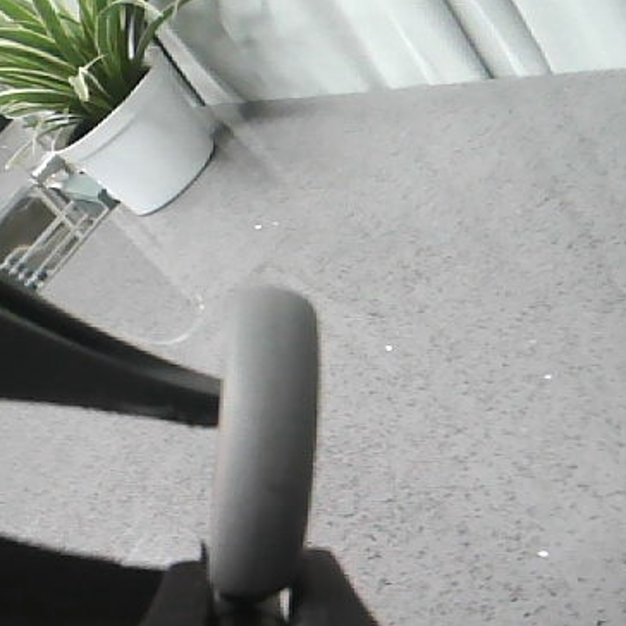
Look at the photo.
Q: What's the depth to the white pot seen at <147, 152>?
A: That's 100.7 centimetres.
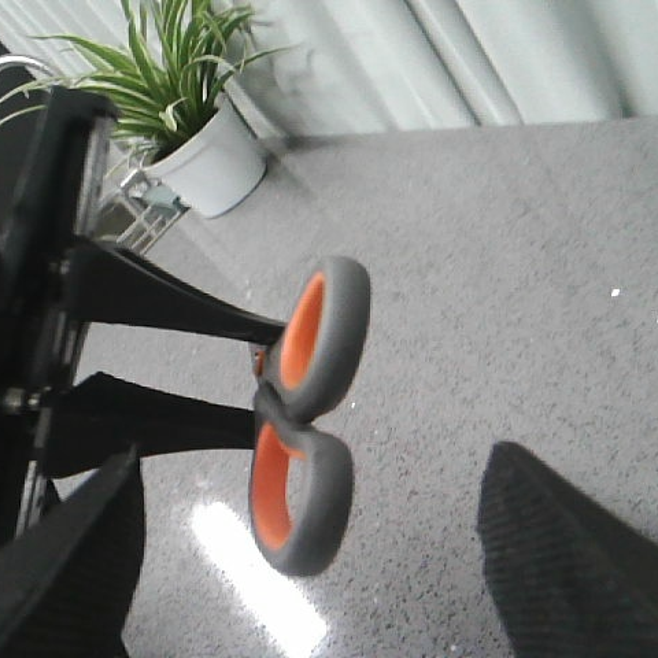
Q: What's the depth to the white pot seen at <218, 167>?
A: That's 104.5 centimetres.
